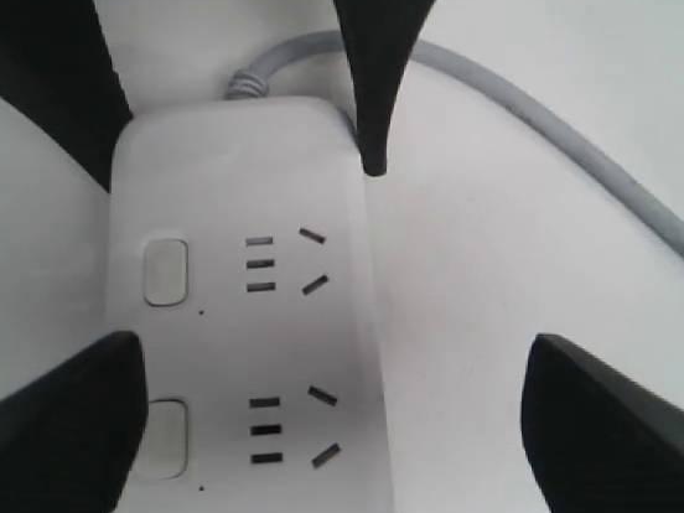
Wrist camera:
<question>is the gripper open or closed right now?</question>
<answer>The gripper is open, with a gap between its fingers.</answer>
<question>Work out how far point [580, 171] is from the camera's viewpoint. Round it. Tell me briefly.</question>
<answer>Close to 19 cm.</answer>
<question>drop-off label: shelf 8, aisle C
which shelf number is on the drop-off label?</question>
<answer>The label says shelf 8.</answer>
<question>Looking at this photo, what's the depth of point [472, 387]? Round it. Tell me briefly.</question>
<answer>Approximately 18 cm.</answer>
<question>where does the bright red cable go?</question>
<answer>The cable is grey, not red.</answer>
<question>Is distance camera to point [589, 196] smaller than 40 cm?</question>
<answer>yes</answer>
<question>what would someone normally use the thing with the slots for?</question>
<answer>It's used to plug in several electrical devices from one outlet.</answer>
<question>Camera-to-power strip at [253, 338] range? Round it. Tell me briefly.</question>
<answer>Roughly 15 cm.</answer>
